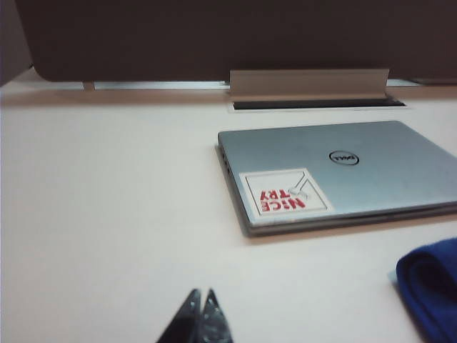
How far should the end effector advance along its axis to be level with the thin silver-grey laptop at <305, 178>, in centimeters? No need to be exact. 29 cm.
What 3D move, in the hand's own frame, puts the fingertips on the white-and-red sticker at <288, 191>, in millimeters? 70 mm to the right, 124 mm down, 258 mm forward.
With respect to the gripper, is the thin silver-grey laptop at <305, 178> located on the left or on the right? Right.
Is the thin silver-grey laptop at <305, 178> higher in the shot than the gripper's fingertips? Yes.
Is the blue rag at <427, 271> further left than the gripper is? No.
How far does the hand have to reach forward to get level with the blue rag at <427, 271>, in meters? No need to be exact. 0.15 m.
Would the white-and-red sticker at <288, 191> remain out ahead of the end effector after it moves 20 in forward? No.
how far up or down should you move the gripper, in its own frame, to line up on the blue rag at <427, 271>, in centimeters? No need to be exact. 14 cm down.
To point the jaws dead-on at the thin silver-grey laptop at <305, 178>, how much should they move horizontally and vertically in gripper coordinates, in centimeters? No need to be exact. 9 cm to the right, 12 cm down.
